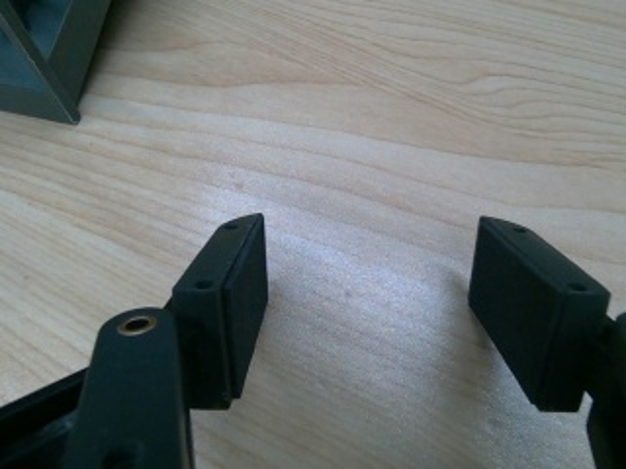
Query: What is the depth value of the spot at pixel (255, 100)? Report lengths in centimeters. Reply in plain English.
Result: The depth is 14.3 centimetres.
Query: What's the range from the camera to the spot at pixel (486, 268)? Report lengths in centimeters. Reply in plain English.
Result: 8.7 centimetres or so.
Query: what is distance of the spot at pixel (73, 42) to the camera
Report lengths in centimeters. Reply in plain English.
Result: 13.5 centimetres.
